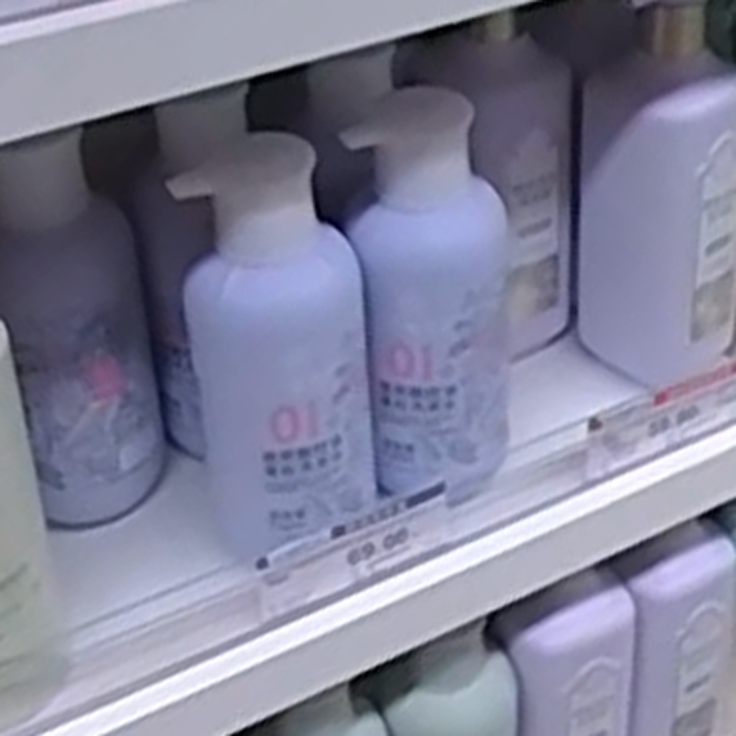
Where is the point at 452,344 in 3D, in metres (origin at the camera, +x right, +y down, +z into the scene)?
(0.040, -0.012, 0.701)

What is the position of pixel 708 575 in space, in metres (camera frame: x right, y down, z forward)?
(0.203, 0.122, 0.897)

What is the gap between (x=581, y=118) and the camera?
30.50 inches

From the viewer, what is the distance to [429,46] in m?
0.762

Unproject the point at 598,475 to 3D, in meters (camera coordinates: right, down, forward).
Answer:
(0.119, 0.054, 0.771)

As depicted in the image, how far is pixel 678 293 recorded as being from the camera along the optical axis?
0.800 m

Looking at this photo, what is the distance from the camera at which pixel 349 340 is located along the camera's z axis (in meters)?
0.674

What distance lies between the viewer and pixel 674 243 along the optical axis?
780 millimetres

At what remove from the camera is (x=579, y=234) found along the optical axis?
32.16 inches

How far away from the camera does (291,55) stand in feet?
1.717

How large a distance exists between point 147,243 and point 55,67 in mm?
224

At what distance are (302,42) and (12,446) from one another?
0.204 meters

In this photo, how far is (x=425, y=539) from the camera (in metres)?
0.738

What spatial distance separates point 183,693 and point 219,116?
26.4 centimetres

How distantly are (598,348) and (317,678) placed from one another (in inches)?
10.34

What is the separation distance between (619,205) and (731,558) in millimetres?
246

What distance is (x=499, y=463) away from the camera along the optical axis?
756 millimetres
